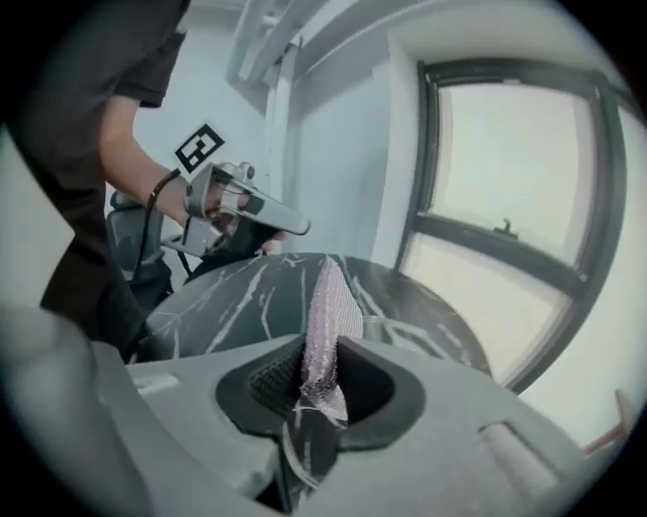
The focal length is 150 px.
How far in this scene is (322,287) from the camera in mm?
120

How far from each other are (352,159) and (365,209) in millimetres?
249

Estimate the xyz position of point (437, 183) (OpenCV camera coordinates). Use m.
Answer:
(0.576, -0.388, 0.630)

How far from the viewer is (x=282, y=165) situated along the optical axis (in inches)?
32.25

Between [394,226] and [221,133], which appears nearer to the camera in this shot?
[394,226]

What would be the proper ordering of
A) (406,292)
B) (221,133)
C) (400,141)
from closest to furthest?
1. (406,292)
2. (400,141)
3. (221,133)

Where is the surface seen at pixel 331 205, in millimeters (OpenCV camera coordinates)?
(34, -285, 789)

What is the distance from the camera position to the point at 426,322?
0.307 metres

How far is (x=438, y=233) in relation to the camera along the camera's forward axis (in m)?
0.635

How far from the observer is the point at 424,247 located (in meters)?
0.751

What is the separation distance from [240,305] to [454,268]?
911mm

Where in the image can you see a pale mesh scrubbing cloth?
[329, 304]

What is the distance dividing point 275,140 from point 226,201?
2.947 feet

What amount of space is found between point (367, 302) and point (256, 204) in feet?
1.107

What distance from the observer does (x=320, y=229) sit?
0.899m

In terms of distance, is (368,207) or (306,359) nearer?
(306,359)

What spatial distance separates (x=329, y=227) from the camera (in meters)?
0.838

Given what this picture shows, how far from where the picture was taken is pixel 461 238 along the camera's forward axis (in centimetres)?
55.2
